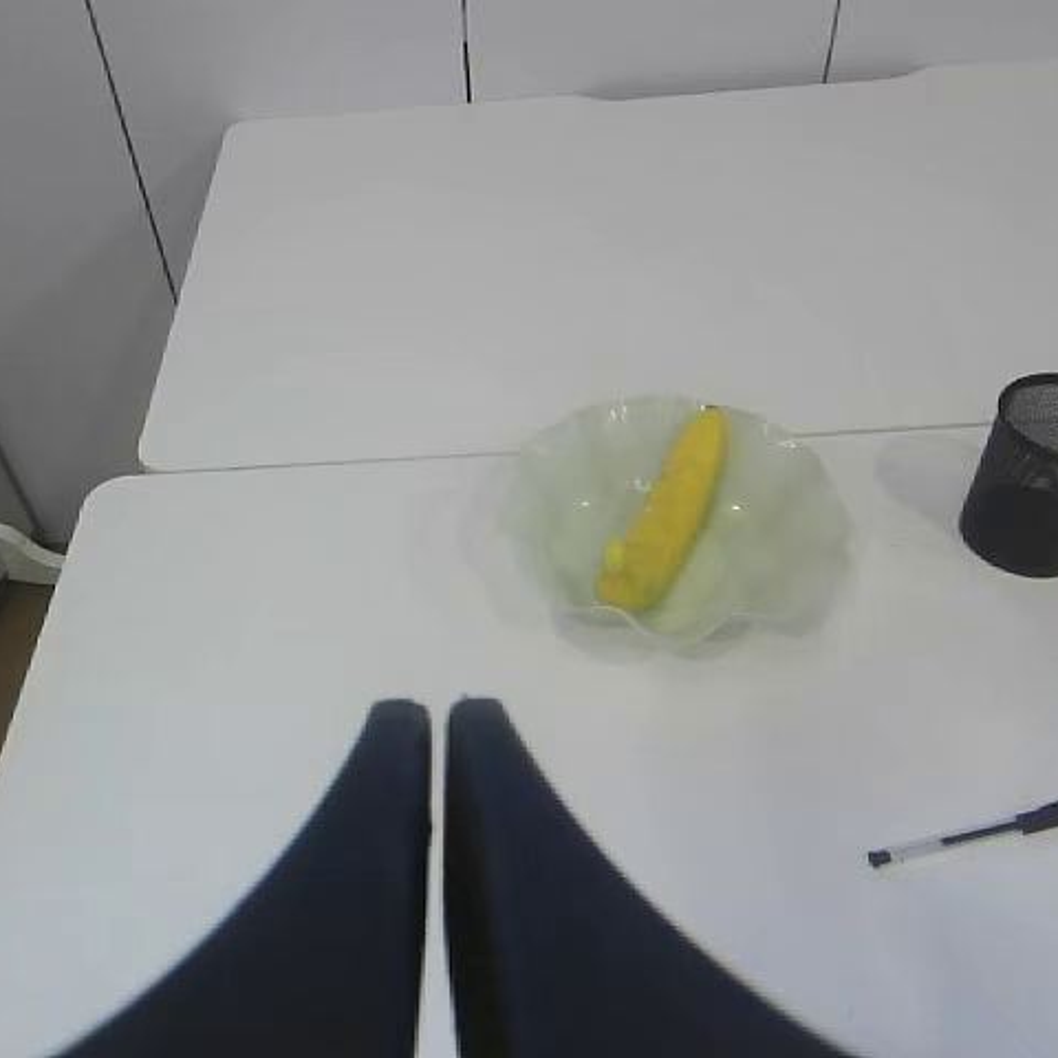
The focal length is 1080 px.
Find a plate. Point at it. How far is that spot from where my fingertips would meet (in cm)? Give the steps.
Where the fingertips would meet: pixel (436, 779), depth: about 12.0 cm
Plate: pixel (790, 530), depth: about 72.1 cm
Ahead = object depth - fingertip depth = 72.1 - 12.0 = 60.1 cm
Right of the fingertips: about 24.6 cm
Down from the fingertips: about -0.8 cm
Straight-line distance = sqrt(ahead^2 + right^2 + down^2) = sqrt(60.1^2 + 24.6^2 + (-0.8)^2) = 64.9 cm
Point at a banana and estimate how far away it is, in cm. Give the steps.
Pixel: (668, 505)
Opposite edges: (646, 496), (699, 527)
Size in pixels = sqrt((699 - 646)^2 + (527 - 496)^2) = 61 px
True size: about 3.9 cm
Depth = focal length * true size / size in pixels = 1080 * 3.9 / 61 = 69.0 cm
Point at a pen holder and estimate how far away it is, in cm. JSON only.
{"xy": [1041, 474], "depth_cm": 64.8}
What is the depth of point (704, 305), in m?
0.932
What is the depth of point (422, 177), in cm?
113.0
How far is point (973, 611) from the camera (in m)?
0.682
